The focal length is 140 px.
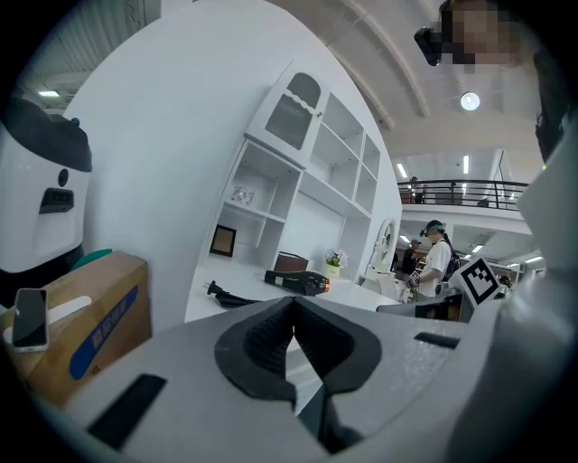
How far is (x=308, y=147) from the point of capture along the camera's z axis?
1.898 feet

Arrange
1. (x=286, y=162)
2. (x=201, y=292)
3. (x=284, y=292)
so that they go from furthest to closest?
(x=286, y=162) → (x=284, y=292) → (x=201, y=292)

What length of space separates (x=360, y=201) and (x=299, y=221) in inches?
22.76

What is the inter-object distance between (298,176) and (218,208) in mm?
369

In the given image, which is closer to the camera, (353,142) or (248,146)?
(248,146)

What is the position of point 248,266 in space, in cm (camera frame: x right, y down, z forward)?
(-19.6, 17.2, 62.1)

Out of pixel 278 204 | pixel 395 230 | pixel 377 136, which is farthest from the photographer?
pixel 395 230

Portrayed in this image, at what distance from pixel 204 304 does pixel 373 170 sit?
4.473 feet

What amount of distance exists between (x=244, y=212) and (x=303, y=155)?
424 millimetres

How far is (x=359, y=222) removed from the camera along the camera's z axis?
1.04 metres

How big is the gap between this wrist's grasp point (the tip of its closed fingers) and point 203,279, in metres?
0.36

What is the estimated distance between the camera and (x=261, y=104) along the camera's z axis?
17.32 inches

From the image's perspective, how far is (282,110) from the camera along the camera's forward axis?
492 millimetres

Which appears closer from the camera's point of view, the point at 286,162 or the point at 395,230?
the point at 286,162

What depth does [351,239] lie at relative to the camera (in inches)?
41.86

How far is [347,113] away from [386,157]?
1.36 metres

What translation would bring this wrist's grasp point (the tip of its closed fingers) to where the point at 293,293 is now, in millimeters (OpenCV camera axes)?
(6, 176, 358)

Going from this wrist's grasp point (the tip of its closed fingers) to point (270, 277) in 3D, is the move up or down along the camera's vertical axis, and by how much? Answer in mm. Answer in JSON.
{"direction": "down", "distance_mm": 120}

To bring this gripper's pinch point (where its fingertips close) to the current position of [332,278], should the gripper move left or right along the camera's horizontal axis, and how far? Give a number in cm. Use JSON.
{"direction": "right", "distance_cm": 28.1}

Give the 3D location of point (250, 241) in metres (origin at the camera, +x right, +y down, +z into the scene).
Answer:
(-0.225, 0.067, 0.756)

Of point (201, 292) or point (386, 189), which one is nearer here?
point (201, 292)

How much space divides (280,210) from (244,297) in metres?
0.42

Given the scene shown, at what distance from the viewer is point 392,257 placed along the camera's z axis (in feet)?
6.62

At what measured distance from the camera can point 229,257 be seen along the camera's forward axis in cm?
62.7

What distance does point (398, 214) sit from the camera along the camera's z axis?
2.05m

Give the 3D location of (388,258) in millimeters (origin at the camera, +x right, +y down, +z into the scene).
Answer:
(1556, 443, 1863)

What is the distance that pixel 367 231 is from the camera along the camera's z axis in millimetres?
971
